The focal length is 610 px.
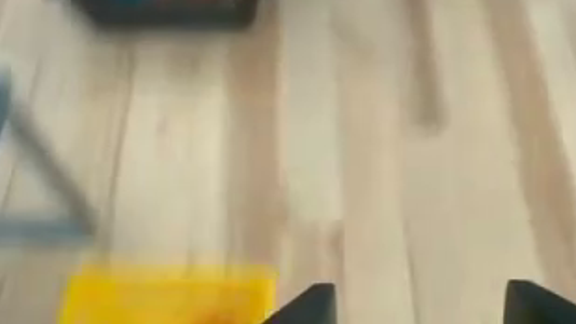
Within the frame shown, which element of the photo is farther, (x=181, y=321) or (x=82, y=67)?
(x=82, y=67)

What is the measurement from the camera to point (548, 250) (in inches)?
15.97

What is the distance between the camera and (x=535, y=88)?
48.3 centimetres

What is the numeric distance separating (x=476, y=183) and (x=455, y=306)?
9.9 cm

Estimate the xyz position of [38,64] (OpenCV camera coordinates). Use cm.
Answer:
(-19.0, -7.4, 50.2)

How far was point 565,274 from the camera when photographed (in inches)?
15.58

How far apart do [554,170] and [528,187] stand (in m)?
0.028

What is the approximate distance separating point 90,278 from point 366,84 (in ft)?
0.835

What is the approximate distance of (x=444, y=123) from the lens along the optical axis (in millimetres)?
465

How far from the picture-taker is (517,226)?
16.39 inches

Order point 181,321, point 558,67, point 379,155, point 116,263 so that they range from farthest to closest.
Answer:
1. point 558,67
2. point 379,155
3. point 116,263
4. point 181,321

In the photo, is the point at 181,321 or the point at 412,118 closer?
the point at 181,321

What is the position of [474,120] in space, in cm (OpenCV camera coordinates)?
(14.8, -3.3, 46.7)

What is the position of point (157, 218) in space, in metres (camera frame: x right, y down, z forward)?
(-0.087, 0.040, 0.428)

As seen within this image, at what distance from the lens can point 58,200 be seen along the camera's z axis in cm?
43.8

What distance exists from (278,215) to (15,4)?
0.291 m

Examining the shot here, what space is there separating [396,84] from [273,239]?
0.545ft

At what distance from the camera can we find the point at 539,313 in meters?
0.085

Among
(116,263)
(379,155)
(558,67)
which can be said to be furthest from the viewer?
(558,67)

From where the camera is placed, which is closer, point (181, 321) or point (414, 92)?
point (181, 321)

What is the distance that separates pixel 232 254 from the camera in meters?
0.413

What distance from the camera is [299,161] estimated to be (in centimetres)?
45.0

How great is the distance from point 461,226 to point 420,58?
0.156 m
